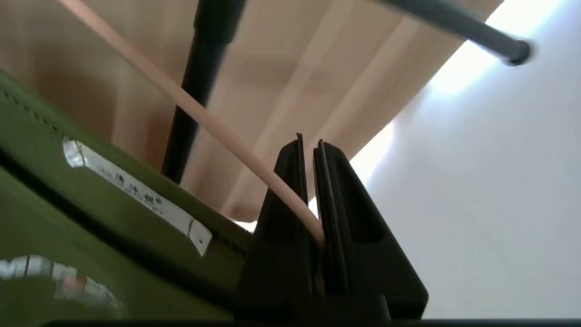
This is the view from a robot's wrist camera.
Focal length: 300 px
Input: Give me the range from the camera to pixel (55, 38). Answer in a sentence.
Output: The camera sees pixel (55, 38) at a depth of 47.5 cm.
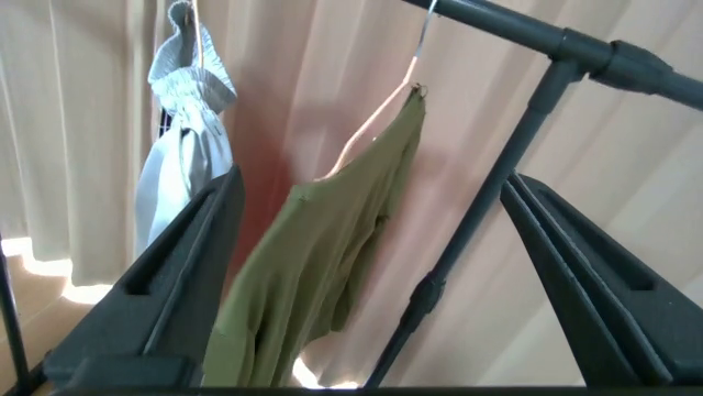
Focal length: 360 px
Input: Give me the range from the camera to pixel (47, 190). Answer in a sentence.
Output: The camera sees pixel (47, 190) at a depth of 97.3 cm.
